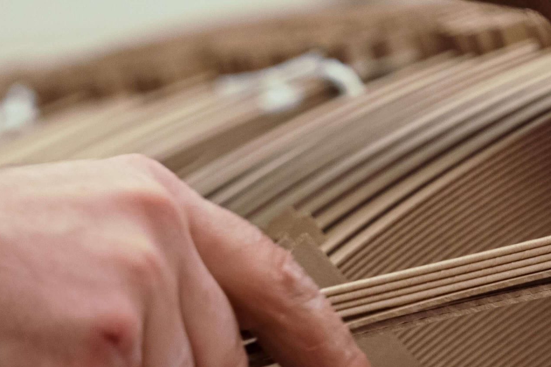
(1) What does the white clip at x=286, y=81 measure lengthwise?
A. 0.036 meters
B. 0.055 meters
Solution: B.
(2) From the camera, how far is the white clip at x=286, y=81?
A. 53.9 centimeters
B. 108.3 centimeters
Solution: A.
